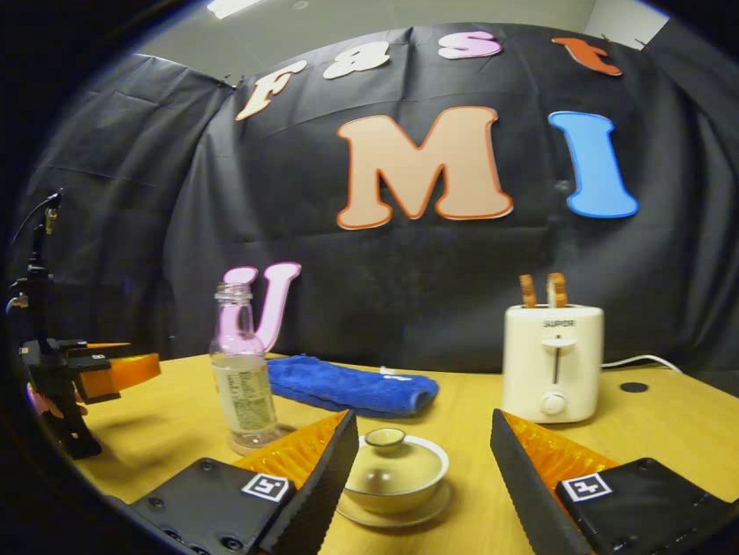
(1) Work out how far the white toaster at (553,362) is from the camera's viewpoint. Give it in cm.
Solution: About 26.7 cm.
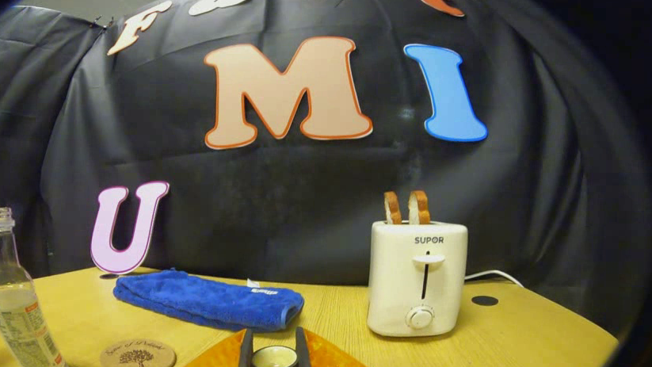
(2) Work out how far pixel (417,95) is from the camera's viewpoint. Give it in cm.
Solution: About 58.1 cm.
